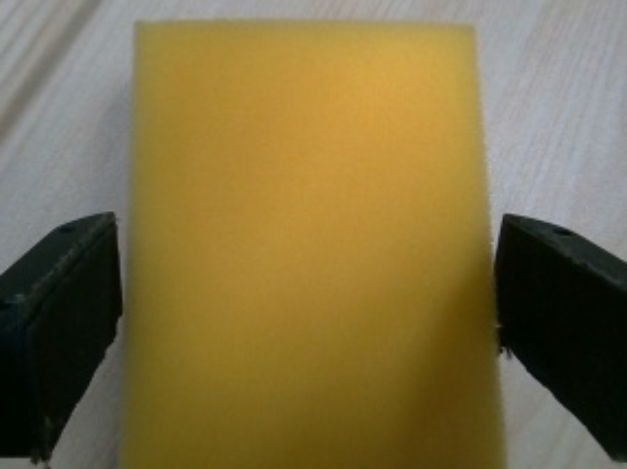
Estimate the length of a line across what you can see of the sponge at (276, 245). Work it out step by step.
Physical span ≈ 6.1 cm
Edge pixels: (129, 245), (488, 245)
Span in pixels = 488 - 129 = 359 px
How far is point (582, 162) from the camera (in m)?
0.127
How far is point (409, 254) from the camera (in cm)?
9.2
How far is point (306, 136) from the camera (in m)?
0.094
